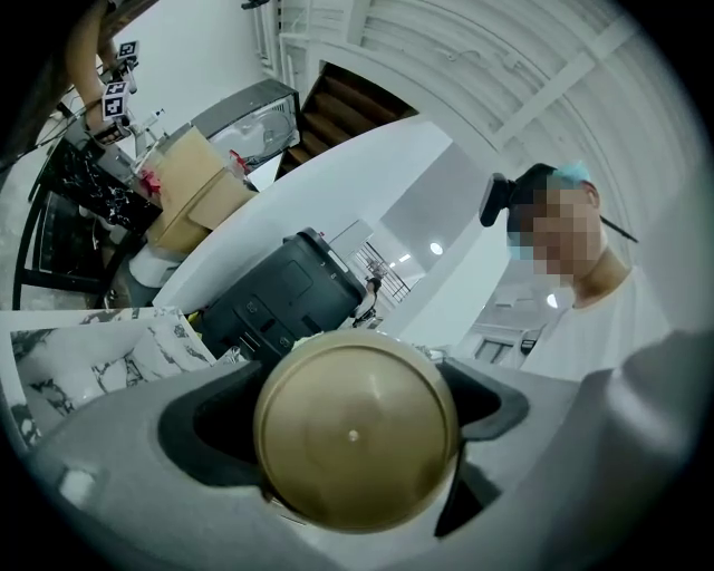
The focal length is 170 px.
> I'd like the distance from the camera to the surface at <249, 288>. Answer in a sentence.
From the viewpoint of this photo, the surface at <249, 288> is 72.9 cm away.
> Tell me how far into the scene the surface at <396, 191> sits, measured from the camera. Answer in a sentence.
Looking through the camera, the surface at <396, 191> is about 242.0 cm away.
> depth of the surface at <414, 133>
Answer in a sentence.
The distance between the lens and the surface at <414, 133> is 108.7 cm.
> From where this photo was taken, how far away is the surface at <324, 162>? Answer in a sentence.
In this image, the depth of the surface at <324, 162> is roughly 77.7 cm.
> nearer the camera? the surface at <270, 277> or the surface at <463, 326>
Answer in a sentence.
From the camera's viewpoint, the closer of the surface at <270, 277> and the surface at <463, 326> is the surface at <463, 326>.
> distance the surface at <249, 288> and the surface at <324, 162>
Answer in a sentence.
Measured in 3D, the distance from the surface at <249, 288> to the surface at <324, 162> is 75.2 cm.
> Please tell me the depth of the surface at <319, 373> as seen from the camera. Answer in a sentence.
The estimated depth of the surface at <319, 373> from the camera is 8.0 cm.
